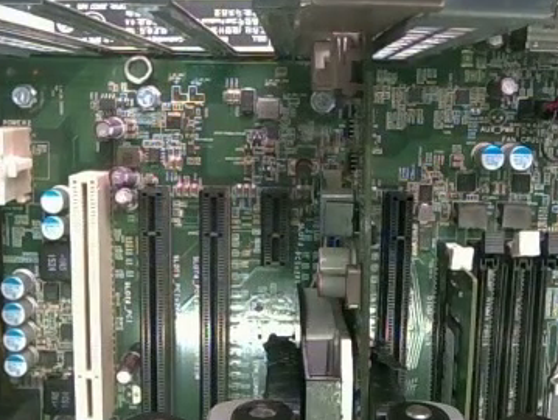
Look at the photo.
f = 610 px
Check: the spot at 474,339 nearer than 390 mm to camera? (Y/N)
Y
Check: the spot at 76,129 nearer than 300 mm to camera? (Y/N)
Y
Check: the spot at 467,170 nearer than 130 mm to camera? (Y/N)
N
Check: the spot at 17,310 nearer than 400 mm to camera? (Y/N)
Y
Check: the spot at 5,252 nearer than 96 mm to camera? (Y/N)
N
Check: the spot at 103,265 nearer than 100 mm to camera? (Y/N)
N
